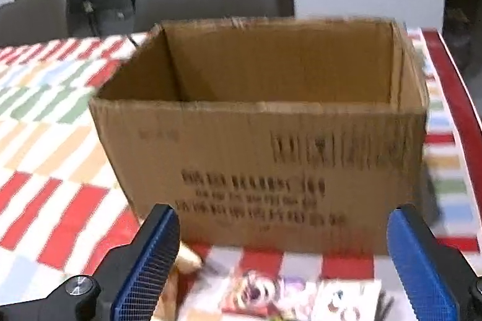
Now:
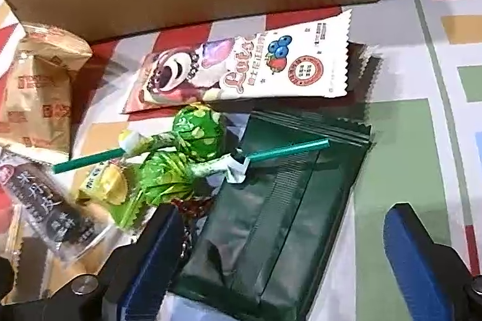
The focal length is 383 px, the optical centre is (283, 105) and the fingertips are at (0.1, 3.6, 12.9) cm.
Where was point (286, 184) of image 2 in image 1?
out of view
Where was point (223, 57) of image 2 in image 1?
[298, 293]
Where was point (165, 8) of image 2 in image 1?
[252, 237]
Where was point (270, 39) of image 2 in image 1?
[330, 289]
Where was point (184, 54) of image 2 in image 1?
[269, 282]
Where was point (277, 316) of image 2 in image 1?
out of view
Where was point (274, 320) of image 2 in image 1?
out of view
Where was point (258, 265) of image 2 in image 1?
out of view
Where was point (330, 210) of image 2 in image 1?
out of view
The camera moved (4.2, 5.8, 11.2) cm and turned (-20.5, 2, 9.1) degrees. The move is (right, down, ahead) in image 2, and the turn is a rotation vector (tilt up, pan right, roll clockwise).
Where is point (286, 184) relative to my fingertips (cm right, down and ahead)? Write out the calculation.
Match in image 1: out of view, so can't triangulate
Depth ≈ 14.0 cm
Right of the camera = (x - centre x) · depth / focal length = (286 - 283) · 14.0 / 383 = 0.1 cm
Down from the camera = (y - centre y) · depth / focal length = (184 - 105) · 14.0 / 383 = 2.9 cm
From the fingertips = (right, down, depth) - fingertips = (0.1, 2.9, 14.0) - (0.1, 3.6, 12.9) = (0.0, -0.7, 1.1) cm
If I closed now, would that point be between the fingertips? maybe
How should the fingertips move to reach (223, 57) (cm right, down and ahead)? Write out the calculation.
Match in image 1: (298, 293)
Lens distortion: too large to triangulate
Depth ≈ 16.9 cm
Right of the camera = (x - centre x) · depth / focal length = (223 - 283) · 16.9 / 383 = -2.6 cm
Down from the camera = (y - centre y) · depth / focal length = (57 - 105) · 16.9 / 383 = -2.1 cm
From the fingertips = (right, down, depth) - fingertips = (-2.6, -2.1, 16.9) - (0.1, 3.6, 12.9) = (-2.7, -5.7, 4.0) cm
If I closed now, would that point be between the fingertips? no
